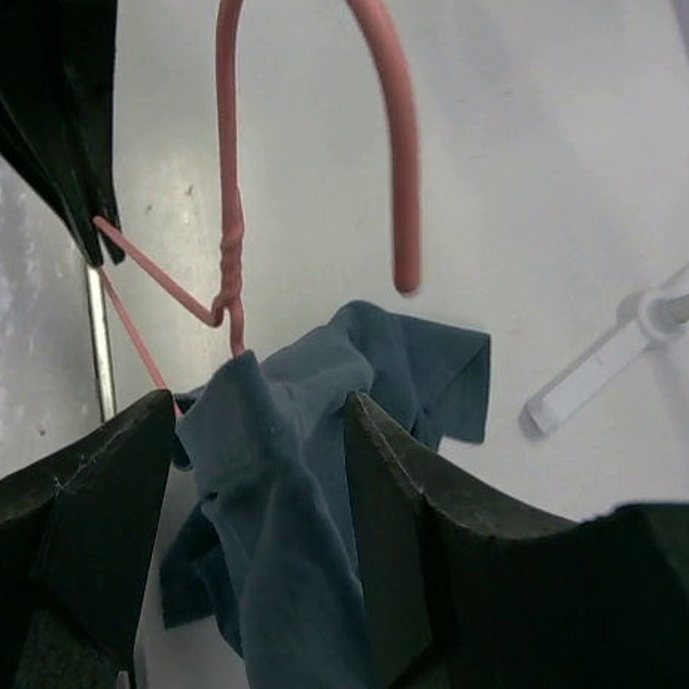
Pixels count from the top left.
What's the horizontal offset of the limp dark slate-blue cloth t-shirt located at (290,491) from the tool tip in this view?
0.9 centimeters to the right, roughly.
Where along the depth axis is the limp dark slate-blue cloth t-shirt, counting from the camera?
I'd say 17.4 centimeters.
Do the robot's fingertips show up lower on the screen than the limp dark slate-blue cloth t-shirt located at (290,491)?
No.
